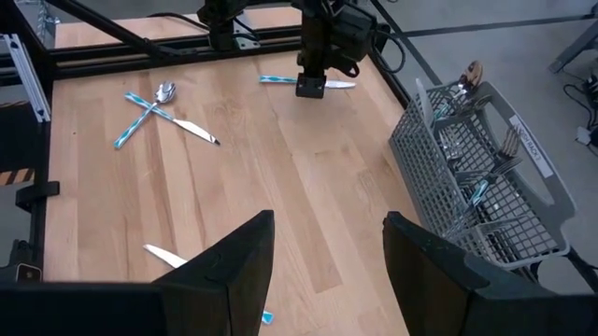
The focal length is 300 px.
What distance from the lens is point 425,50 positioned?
7.491 feet

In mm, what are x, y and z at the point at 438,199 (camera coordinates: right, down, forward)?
(229, 48, 502)

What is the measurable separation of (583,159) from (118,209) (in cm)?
249.3

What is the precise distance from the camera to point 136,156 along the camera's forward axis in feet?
1.834

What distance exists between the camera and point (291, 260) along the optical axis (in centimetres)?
49.5

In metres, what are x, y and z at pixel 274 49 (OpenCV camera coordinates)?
(-0.066, -0.303, 0.755)

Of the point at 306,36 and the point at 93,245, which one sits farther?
the point at 306,36

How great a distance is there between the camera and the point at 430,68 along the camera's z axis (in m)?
2.170

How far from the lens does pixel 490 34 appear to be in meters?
2.529

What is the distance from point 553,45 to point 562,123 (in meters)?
1.002

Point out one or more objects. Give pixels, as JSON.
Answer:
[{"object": "grey wire-mesh caddy", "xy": [486, 164]}]

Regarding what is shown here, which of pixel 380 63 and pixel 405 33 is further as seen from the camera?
pixel 405 33

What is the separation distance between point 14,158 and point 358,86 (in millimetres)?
703

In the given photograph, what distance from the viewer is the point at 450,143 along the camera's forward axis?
1.818 ft

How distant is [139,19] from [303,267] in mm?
736

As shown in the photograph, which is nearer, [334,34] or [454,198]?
[454,198]

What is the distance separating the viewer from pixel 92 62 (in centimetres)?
65.4

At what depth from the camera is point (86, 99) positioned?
614 millimetres
